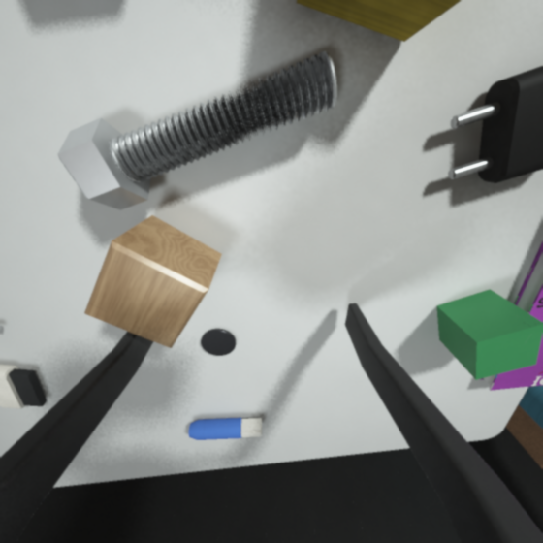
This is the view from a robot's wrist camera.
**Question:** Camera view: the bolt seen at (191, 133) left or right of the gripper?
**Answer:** left

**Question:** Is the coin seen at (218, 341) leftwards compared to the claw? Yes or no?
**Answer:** yes

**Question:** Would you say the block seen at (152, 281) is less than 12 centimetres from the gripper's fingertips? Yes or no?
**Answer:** yes

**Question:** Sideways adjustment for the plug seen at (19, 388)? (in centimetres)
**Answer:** left 15.0

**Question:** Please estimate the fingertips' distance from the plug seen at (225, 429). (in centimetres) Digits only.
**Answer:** 10.6

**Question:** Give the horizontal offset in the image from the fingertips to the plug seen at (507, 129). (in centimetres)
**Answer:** right 9.6

